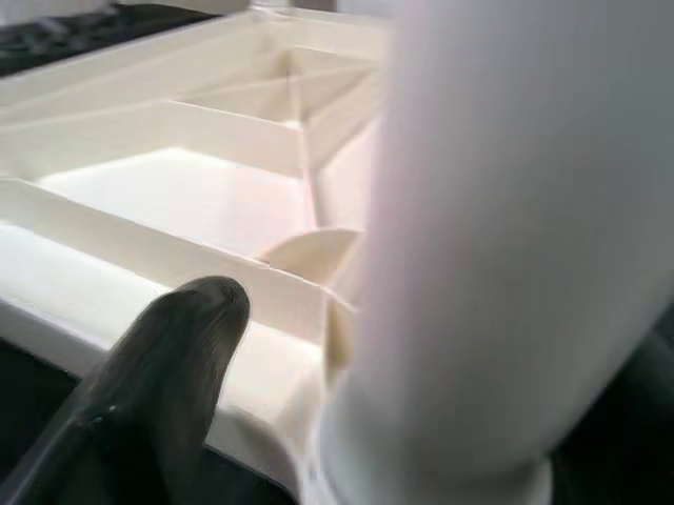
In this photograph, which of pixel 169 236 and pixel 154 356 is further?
pixel 169 236

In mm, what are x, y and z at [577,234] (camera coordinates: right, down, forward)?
(42, -2, 74)

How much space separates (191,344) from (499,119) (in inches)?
2.17

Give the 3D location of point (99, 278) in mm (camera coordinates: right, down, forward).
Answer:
(-80, 10, 141)

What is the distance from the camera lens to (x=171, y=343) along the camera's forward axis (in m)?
0.063

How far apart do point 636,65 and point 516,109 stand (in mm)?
13

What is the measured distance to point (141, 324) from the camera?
83 mm

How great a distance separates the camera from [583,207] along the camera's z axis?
0.071 meters

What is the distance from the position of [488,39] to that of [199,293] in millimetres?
63

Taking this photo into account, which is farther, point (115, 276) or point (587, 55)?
point (115, 276)

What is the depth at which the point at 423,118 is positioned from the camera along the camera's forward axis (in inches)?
3.01

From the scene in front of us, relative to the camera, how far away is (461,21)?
0.066m

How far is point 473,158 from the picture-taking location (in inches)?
2.52

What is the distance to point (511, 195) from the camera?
0.064m

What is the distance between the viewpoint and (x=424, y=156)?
7.0 cm

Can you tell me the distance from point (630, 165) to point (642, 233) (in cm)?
1.3

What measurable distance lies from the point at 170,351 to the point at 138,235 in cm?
8.8

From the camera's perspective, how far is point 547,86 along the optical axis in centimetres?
5.2

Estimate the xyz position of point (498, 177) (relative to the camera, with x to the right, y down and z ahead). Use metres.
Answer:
(0.024, -0.010, 0.062)

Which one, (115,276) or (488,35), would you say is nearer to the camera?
(488,35)

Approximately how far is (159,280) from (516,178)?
108 millimetres
